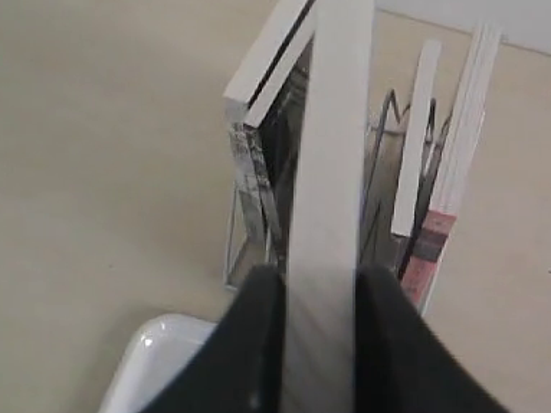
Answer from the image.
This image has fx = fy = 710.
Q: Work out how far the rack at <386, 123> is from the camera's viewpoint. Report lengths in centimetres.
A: 66.8 centimeters
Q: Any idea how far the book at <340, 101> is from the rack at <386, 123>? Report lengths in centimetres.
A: 55.7 centimeters
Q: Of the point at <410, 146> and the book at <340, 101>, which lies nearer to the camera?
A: The book at <340, 101>
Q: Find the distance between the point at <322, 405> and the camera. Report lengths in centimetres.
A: 10.4 centimeters
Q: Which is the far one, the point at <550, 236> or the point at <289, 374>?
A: The point at <550, 236>
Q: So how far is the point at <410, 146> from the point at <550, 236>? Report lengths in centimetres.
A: 26.0 centimeters
